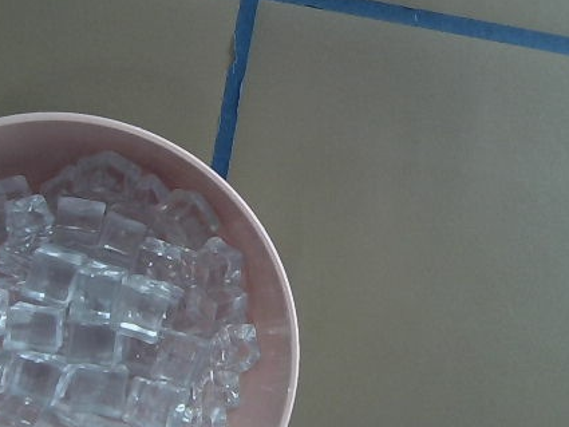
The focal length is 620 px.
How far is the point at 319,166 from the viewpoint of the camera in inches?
14.04

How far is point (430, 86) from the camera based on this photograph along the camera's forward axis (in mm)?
360

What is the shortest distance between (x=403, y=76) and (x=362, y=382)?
178mm

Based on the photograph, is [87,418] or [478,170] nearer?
[87,418]

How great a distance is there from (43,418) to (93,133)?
0.143m

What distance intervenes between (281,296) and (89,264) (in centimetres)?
9.8

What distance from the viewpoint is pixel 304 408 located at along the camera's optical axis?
14.10 inches

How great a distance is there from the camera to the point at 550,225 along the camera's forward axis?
1.203 ft

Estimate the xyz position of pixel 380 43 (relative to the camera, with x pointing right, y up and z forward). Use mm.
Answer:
(55, 97, 358)

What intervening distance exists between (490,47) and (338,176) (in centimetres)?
11.5

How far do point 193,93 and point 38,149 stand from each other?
9.9cm

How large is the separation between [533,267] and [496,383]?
0.072 m

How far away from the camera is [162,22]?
1.145 feet

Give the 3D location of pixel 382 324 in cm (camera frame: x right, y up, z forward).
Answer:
(5.7, -6.5, 36.1)

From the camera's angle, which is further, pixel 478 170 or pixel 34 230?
pixel 478 170

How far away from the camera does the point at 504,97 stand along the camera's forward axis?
363 mm

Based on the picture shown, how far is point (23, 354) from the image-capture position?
0.961 ft

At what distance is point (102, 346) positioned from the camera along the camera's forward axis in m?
0.297

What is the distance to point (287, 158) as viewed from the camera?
355 millimetres

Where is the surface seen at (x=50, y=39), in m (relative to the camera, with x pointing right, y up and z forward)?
(-0.132, 0.098, 0.345)

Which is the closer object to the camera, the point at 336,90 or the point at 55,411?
the point at 55,411
